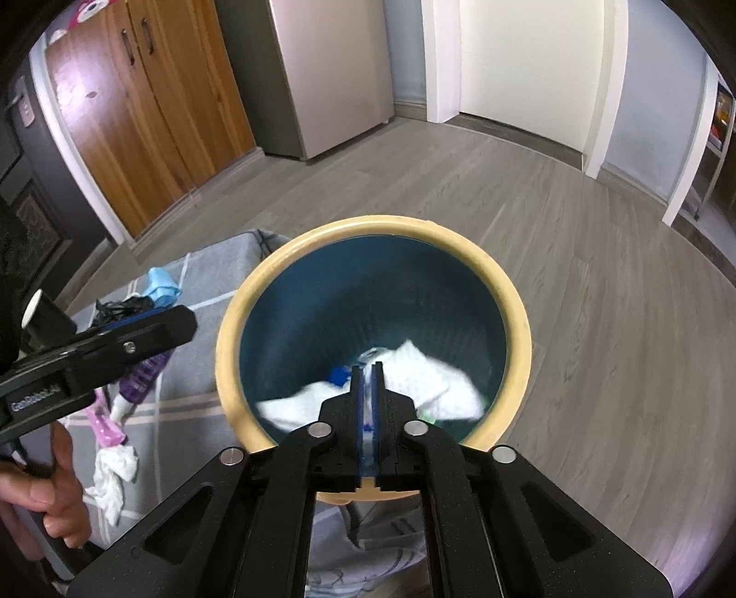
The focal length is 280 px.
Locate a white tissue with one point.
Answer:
(113, 474)

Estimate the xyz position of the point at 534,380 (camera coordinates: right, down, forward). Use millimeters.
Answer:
(290, 132, 422)

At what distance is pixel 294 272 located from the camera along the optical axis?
28.8 cm

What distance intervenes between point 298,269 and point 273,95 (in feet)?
2.79

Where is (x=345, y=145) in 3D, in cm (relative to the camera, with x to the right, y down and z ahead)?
(-9.1, -63.2, 100.1)

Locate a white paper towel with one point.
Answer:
(428, 381)

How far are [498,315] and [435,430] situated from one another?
0.566ft

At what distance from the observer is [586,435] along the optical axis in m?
0.34

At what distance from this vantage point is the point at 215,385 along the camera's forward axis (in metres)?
0.23

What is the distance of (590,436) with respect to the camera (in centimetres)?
34.1

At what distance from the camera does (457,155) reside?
0.88 meters

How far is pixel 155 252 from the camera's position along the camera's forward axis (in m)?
0.77

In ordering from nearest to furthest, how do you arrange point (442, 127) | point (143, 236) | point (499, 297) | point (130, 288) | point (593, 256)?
point (499, 297), point (130, 288), point (593, 256), point (143, 236), point (442, 127)

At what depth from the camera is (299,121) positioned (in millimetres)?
782

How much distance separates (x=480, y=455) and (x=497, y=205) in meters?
0.78

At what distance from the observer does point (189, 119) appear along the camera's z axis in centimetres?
64.6

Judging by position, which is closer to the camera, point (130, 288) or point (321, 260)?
point (321, 260)

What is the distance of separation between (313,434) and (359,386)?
2.9 cm

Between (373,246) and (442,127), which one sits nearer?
(373,246)
